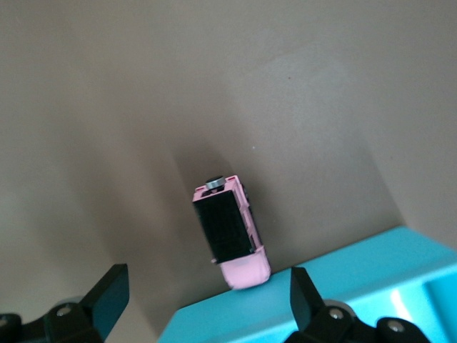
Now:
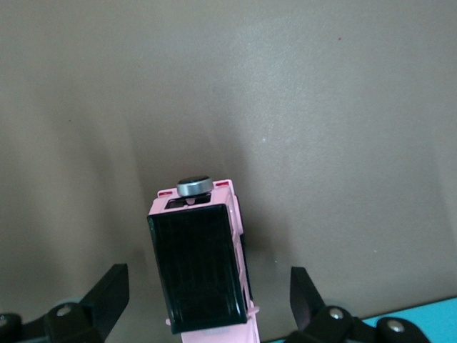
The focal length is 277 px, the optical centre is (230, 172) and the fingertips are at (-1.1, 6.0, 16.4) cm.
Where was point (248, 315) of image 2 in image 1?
[257, 250]
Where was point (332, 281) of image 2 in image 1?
[311, 229]
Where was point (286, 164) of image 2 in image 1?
[270, 159]
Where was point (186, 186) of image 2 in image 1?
[210, 183]
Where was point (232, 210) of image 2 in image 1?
[238, 192]
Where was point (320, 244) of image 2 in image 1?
[300, 205]
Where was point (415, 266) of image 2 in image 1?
[363, 212]
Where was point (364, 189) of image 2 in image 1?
[323, 168]
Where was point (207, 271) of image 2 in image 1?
[227, 225]
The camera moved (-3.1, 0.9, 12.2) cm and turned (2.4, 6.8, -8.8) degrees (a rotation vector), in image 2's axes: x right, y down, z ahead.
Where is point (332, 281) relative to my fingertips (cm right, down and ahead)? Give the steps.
Match in image 1: (311, 229)
Lens distortion: small
Without the rotation = (311, 229) rotated by (-2.4, -6.8, 8.8) degrees = (267, 249)
Disparity in x = 267 - 332 = -65 px
Pixels from centre = 267 - 230 = 37 px
Depth = (focal length · move right - pixels from centre · move ahead) / disparity = (277 · (-3.1) - 37 · 12.2) / (-65) = (-858.7 - 451.4) / (-65) = -1310.1 / (-65) = 20.2 cm
Right of the camera = (x - centre x) · depth / focal length = (332 - 230) · 20.2 / 277 = 7.4 cm
Down from the camera = (y - centre y) · depth / focal length = (281 - 172) · 20.2 / 277 = 7.9 cm
Offset = (right, down, depth) - fingertips = (7.4, 7.9, 20.2) - (-1.1, 6.0, 16.4) = (8.5, 1.9, 3.8) cm
Would the fingertips close on that exact spot? no
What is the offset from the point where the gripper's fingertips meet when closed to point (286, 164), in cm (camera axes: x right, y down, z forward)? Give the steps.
Match in image 1: (270, 159)
Lens distortion: small
Without the rotation = (270, 159) rotated by (-2.4, -6.8, 8.8) degrees = (238, 174)
Disparity in x = 238 - 286 = -48 px
Pixels from centre = 238 - 230 = 8 px
Depth = (focal length · move right - pixels from centre · move ahead) / disparity = (277 · (-3.1) - 8 · 12.2) / (-48) = (-858.7 - 97.6) / (-48) = -956.3 / (-48) = 19.9 cm
Right of the camera = (x - centre x) · depth / focal length = (286 - 230) · 19.9 / 277 = 4.0 cm
Down from the camera = (y - centre y) · depth / focal length = (164 - 172) · 19.9 / 277 = -0.6 cm
Offset = (right, down, depth) - fingertips = (4.0, -0.6, 19.9) - (-1.1, 6.0, 16.4) = (5.1, -6.6, 3.5) cm
Would the fingertips close on that exact spot? no
